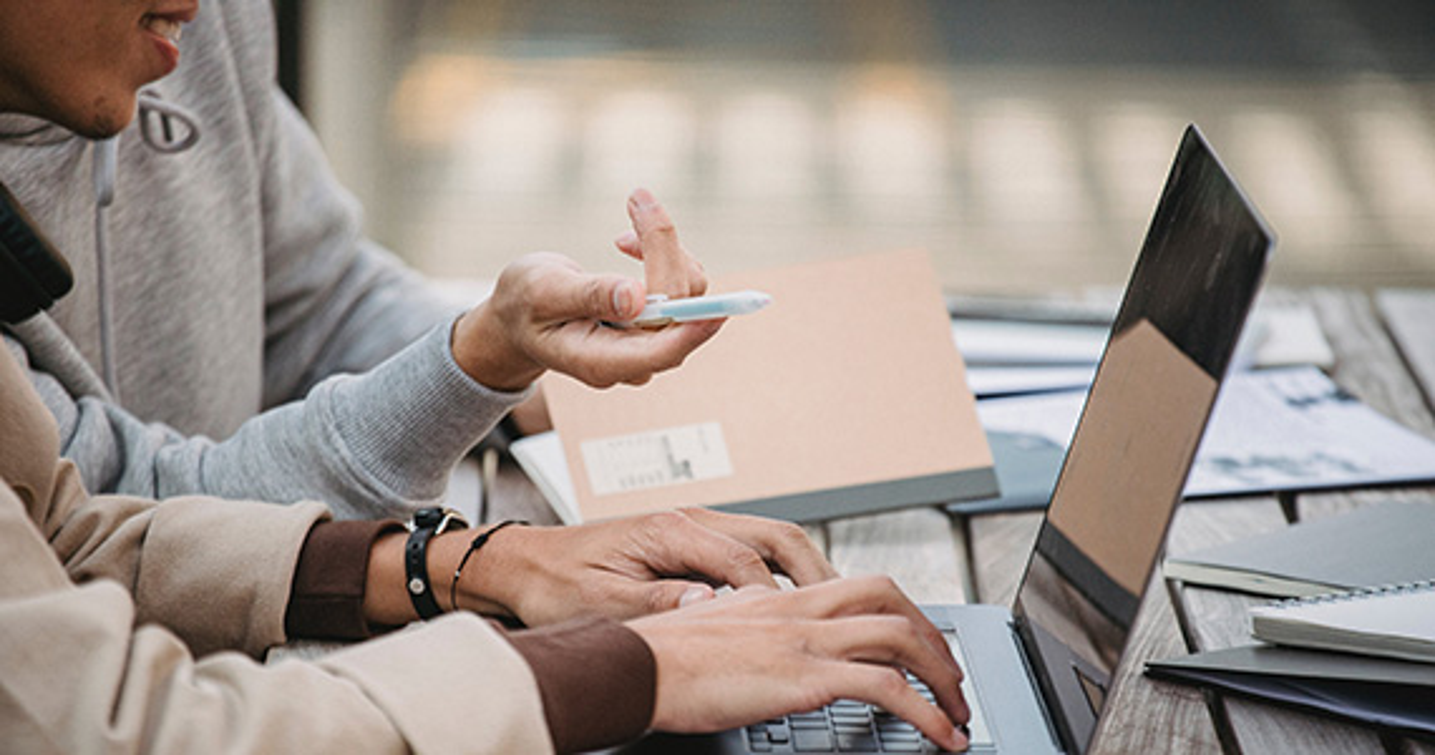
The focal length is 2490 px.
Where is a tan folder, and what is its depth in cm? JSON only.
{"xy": [791, 403], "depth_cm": 142.3}
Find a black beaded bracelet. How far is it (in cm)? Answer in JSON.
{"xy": [472, 552], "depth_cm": 122.2}
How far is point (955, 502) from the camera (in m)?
1.397
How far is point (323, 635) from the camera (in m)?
1.201
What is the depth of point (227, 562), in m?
1.194
